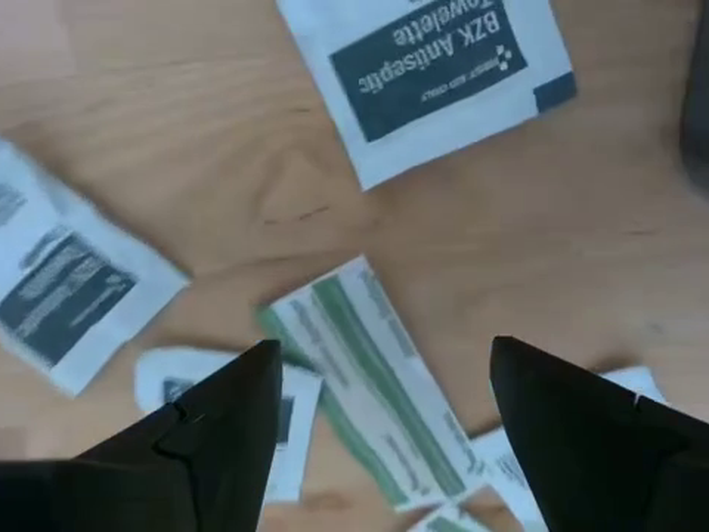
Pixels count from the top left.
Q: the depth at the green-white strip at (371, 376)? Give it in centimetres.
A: 13.2 cm
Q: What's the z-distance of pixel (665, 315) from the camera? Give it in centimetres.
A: 12.5 cm
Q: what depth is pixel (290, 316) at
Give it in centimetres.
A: 12.4 cm
